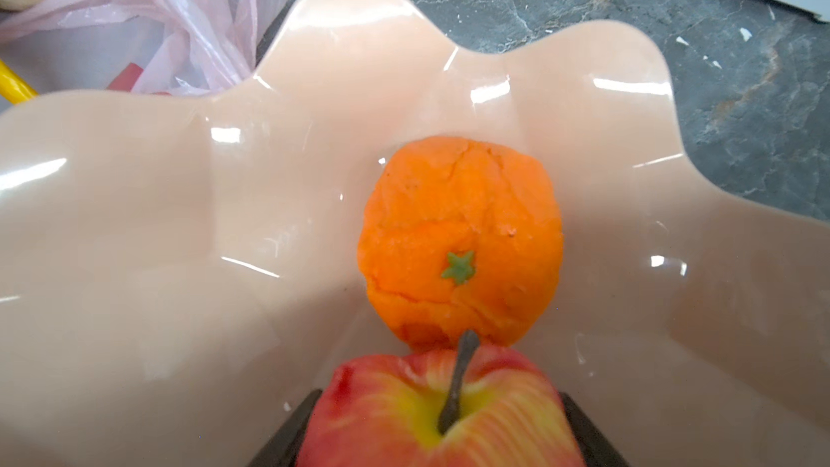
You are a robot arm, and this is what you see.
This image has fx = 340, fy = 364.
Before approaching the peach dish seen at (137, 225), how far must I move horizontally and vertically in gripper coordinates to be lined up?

Left by 92 mm / up by 38 mm

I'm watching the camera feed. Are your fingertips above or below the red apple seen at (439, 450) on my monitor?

Above

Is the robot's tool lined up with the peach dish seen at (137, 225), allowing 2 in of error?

No

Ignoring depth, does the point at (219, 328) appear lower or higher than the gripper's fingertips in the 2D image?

Higher

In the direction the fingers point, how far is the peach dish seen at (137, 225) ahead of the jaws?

About 31 mm

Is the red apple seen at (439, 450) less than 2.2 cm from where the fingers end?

No

